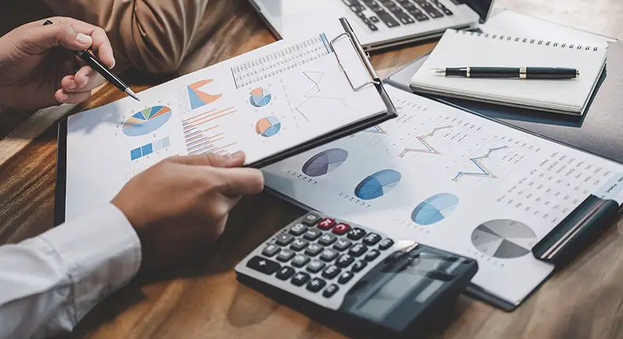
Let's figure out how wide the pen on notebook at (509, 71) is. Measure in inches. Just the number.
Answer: 0.4
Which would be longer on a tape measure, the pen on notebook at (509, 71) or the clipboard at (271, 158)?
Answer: clipboard
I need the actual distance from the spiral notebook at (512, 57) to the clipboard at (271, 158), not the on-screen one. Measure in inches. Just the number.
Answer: 12.0
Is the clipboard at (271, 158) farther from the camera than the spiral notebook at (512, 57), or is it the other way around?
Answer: spiral notebook
